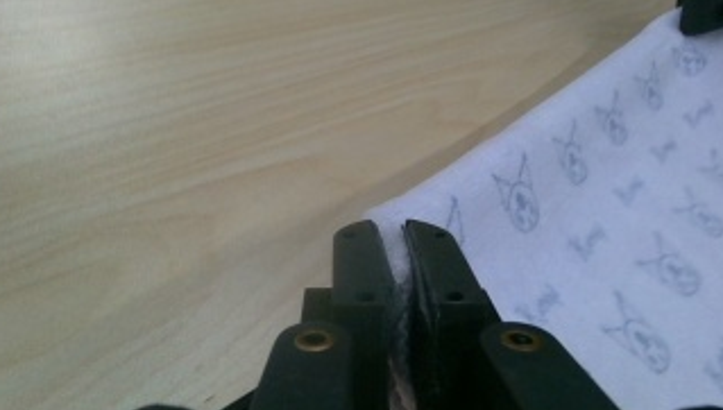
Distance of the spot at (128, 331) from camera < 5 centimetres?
no

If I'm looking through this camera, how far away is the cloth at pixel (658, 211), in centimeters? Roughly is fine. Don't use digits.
twenty-three centimetres

